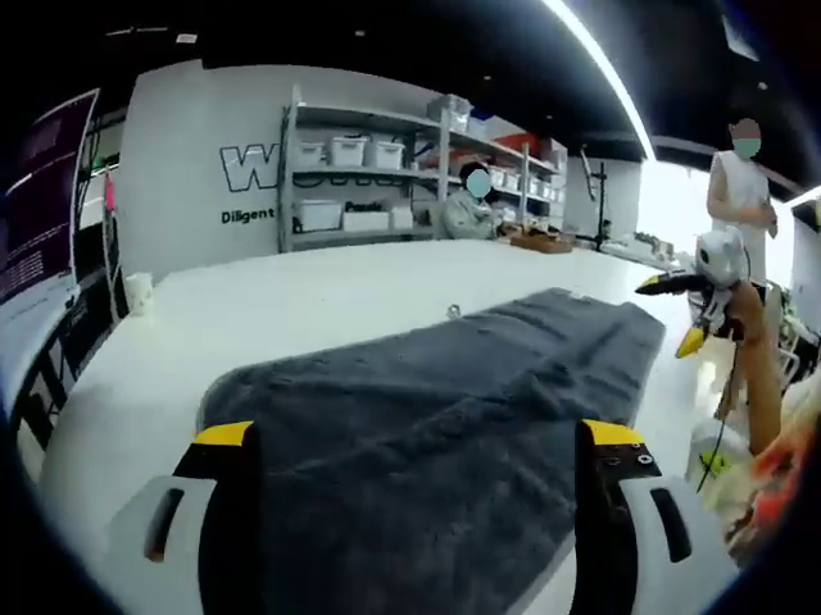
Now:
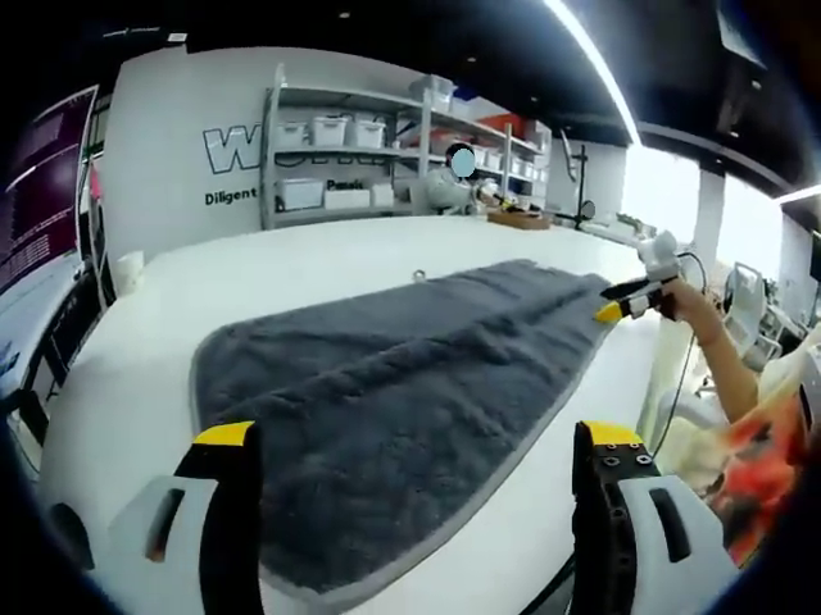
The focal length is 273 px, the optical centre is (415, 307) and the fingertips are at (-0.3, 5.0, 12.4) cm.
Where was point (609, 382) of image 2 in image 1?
[659, 428]
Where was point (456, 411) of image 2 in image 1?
[514, 482]
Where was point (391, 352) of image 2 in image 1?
[441, 418]
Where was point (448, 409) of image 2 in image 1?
[506, 480]
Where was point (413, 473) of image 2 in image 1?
[473, 560]
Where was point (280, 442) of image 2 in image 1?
[313, 531]
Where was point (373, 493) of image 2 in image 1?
[430, 591]
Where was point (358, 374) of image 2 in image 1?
[403, 447]
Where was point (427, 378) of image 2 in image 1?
[481, 445]
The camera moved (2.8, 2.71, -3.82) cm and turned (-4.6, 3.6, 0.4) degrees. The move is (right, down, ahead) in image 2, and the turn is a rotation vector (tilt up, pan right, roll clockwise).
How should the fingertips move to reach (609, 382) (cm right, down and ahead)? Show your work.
Match in image 1: (659, 428)
Lens distortion: too large to triangulate
Depth: about 23.2 cm
Right of the camera: about 21.1 cm
Down from the camera: about 8.1 cm
Offset = (right, down, depth) - fingertips = (21.1, 8.1, 23.2) - (-0.3, 5.0, 12.4) = (21.4, 3.1, 10.8) cm
Between the fingers? no
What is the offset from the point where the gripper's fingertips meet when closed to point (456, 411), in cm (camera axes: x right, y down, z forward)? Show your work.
Match in image 1: (514, 482)
Lens distortion: too large to triangulate
Depth: about 19.8 cm
Right of the camera: about 3.1 cm
Down from the camera: about 8.0 cm
Offset = (right, down, depth) - fingertips = (3.1, 8.0, 19.8) - (-0.3, 5.0, 12.4) = (3.4, 3.0, 7.4) cm
Between the fingers? no
